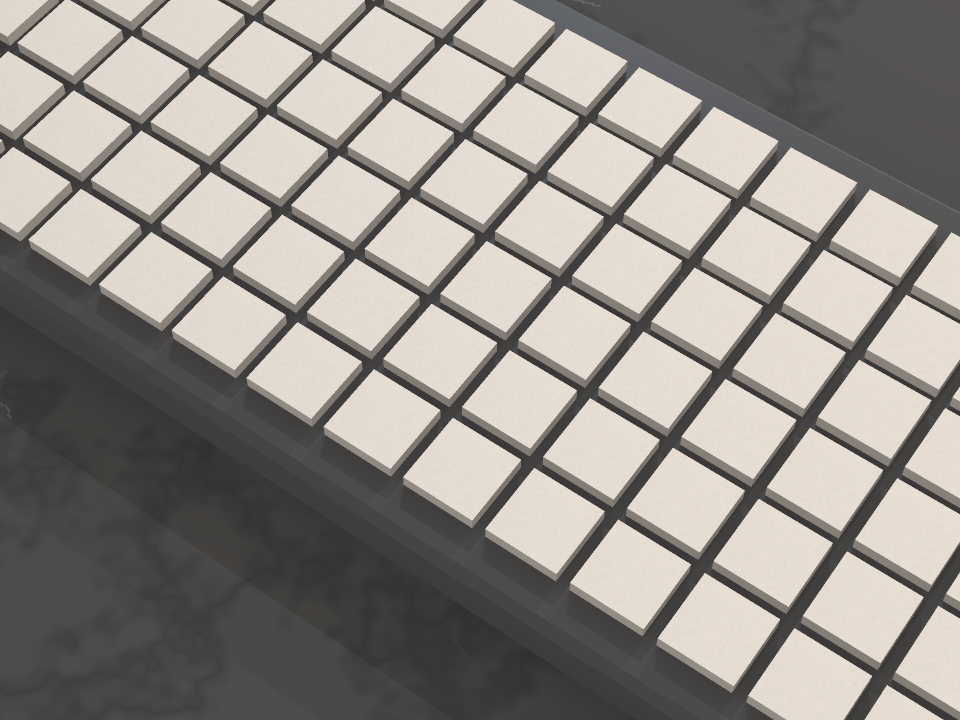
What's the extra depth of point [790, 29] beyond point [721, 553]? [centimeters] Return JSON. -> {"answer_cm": 9.2}
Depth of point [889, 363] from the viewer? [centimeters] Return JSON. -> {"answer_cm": 38.9}
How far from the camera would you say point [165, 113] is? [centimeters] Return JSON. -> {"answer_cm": 42.2}
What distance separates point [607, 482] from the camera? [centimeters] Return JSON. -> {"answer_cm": 37.4}
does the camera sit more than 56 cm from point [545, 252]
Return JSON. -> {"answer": false}
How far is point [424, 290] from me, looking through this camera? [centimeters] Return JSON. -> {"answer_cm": 40.0}
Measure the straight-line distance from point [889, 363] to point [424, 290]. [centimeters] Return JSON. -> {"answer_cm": 9.3}
